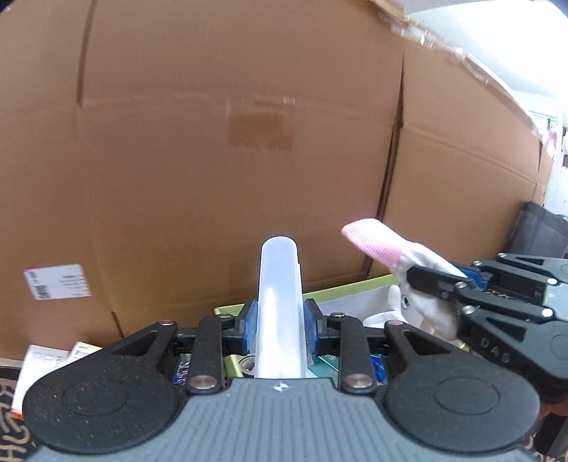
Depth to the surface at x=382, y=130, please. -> Maybe 27.5 cm.
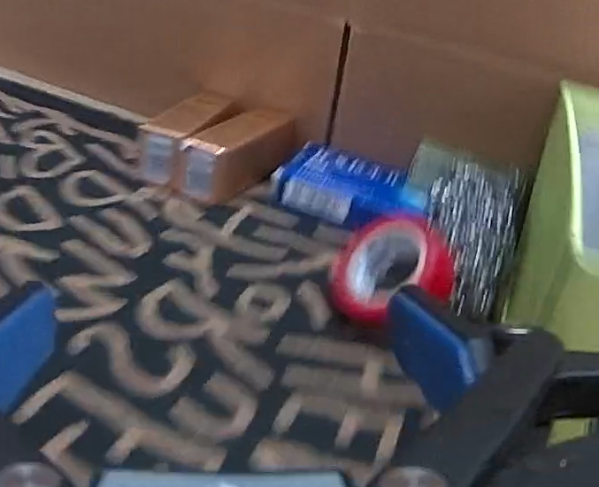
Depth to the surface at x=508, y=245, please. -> Maybe 27.0 cm.
